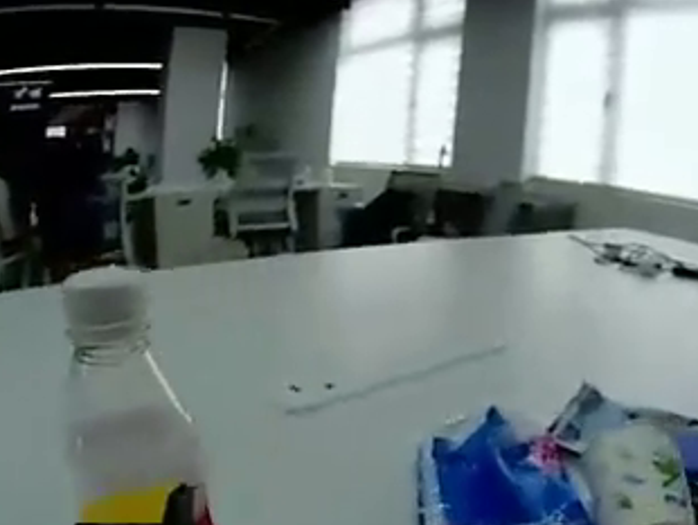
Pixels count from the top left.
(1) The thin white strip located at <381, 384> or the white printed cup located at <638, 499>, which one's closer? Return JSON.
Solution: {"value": "white printed cup"}
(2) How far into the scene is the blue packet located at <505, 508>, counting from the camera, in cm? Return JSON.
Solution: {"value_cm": 23.6}
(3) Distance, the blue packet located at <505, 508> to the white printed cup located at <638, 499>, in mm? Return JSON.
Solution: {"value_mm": 77}
